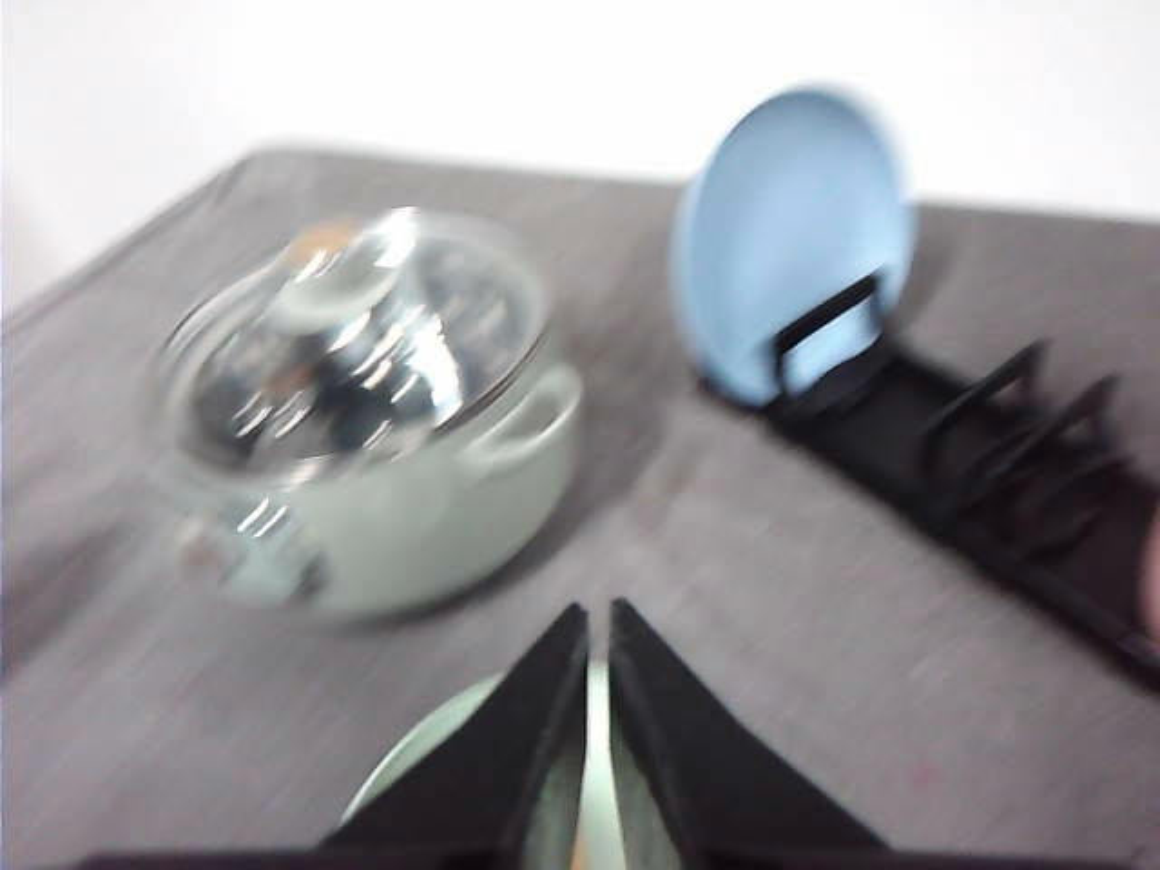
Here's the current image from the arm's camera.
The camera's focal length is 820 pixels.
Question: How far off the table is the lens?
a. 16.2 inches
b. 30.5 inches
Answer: a.

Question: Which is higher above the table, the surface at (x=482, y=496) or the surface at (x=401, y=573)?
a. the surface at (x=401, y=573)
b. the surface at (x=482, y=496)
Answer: b.

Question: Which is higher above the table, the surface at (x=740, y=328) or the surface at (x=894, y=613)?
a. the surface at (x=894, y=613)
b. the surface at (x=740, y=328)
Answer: b.

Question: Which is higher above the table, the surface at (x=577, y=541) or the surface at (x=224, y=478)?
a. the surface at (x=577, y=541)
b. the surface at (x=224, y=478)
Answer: b.

